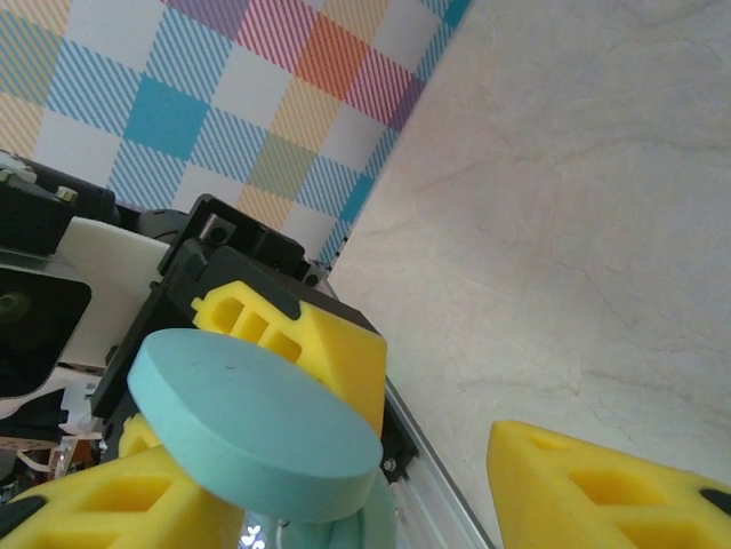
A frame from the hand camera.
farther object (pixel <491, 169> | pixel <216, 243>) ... pixel <491, 169>
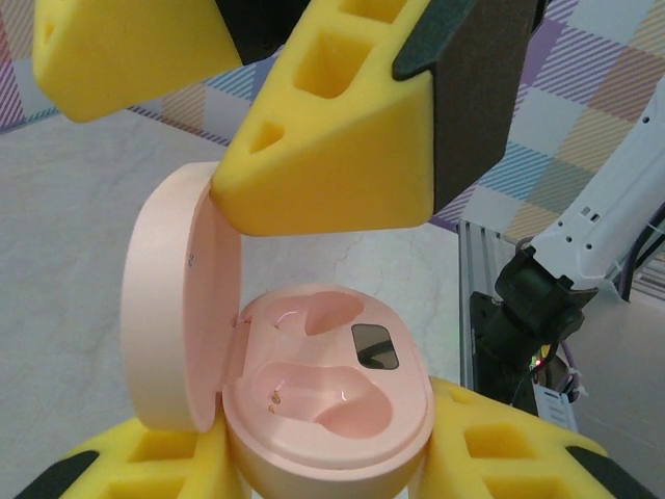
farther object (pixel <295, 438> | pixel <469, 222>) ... pixel <469, 222>
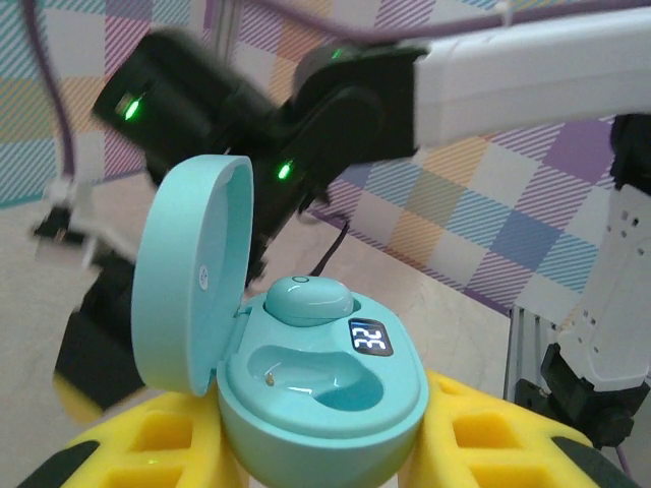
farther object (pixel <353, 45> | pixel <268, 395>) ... pixel <353, 45>
